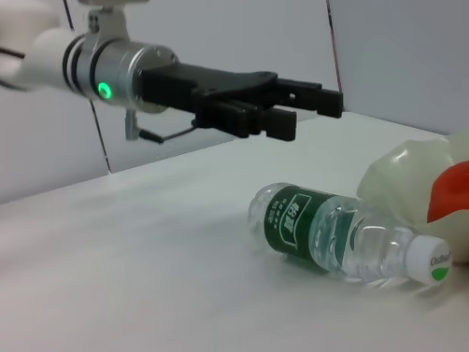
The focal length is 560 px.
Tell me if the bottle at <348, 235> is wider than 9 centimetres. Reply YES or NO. NO.
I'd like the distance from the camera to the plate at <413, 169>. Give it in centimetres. 54.1 centimetres.
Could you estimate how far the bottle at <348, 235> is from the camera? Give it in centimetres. 41.9 centimetres.
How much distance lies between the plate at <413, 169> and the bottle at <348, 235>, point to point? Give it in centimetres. 15.2 centimetres.
